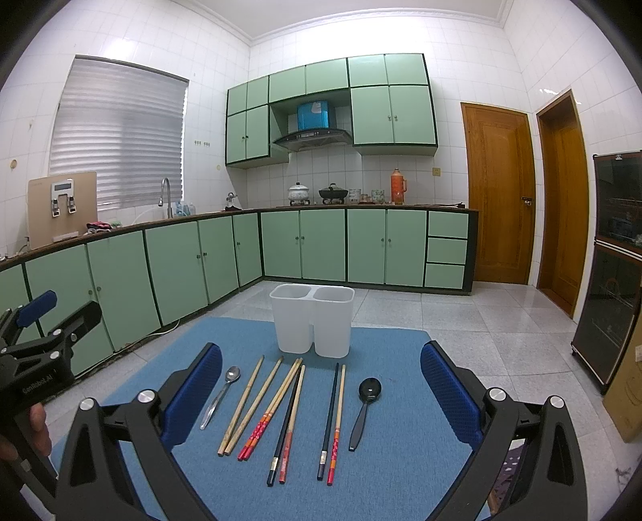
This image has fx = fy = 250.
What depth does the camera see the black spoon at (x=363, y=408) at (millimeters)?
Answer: About 318mm from the camera.
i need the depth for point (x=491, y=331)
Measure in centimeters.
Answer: Depth: 136.7cm.
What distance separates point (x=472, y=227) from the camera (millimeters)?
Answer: Point (x=472, y=227) sits about 1836mm away.
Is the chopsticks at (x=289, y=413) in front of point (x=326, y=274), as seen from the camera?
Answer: Yes.
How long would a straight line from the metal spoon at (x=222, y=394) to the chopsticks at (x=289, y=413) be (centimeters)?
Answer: I get 11.9cm.
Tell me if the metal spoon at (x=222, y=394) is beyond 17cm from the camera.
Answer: Yes.
